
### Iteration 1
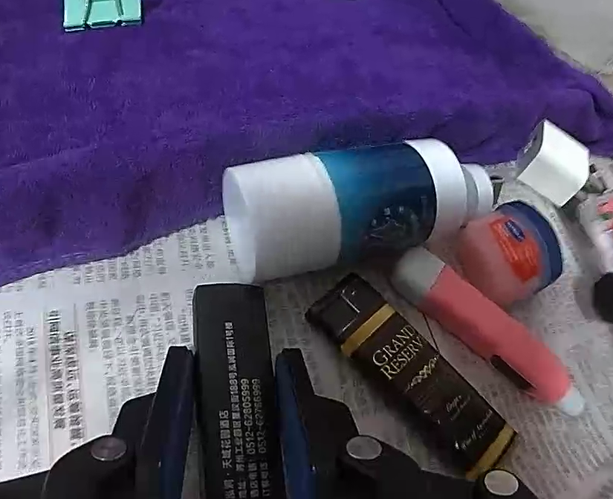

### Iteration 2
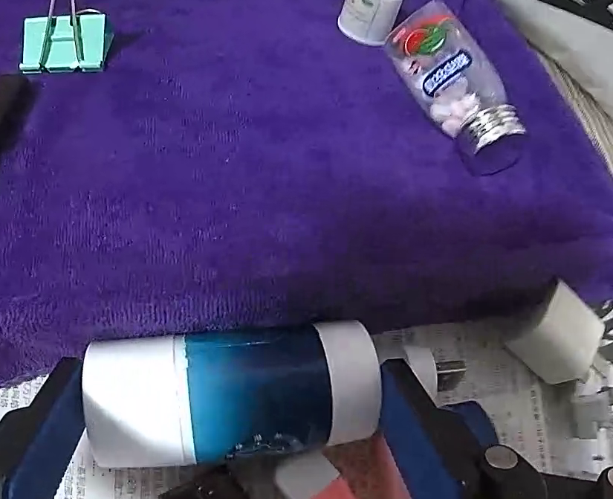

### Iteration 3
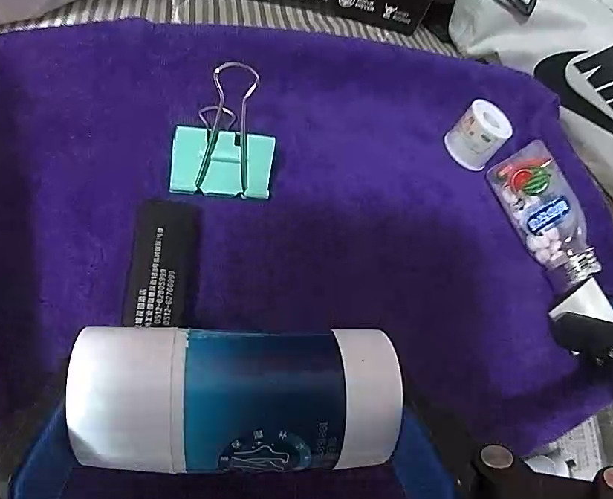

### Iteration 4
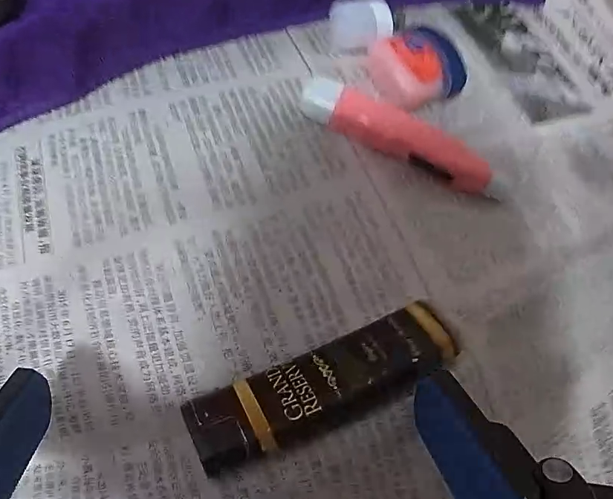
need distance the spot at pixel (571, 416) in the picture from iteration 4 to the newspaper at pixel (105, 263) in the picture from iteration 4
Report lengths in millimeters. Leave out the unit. 167
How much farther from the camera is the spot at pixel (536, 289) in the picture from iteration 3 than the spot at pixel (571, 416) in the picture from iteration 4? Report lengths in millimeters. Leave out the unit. 92
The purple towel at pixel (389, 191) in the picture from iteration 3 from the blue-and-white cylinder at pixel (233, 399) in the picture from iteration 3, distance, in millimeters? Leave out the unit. 154
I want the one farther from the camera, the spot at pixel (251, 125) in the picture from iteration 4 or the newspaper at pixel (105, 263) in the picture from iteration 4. spot at pixel (251, 125) in the picture from iteration 4
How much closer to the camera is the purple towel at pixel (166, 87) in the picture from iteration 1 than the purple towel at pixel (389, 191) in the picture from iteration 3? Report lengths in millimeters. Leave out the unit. 41
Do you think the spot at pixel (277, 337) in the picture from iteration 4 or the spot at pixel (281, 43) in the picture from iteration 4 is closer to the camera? spot at pixel (277, 337) in the picture from iteration 4
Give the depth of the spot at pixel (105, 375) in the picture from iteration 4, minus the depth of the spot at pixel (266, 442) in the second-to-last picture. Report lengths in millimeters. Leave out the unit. 23
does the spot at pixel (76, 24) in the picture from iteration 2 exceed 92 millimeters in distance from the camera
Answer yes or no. Yes.
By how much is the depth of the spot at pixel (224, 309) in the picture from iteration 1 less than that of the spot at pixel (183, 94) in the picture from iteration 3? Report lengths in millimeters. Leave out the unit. 75
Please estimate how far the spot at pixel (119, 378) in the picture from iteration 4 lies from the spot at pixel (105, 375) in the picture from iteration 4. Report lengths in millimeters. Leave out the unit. 4
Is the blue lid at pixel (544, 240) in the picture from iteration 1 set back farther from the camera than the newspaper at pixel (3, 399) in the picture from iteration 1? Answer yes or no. Yes.
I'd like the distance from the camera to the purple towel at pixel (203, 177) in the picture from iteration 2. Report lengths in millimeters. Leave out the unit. 163
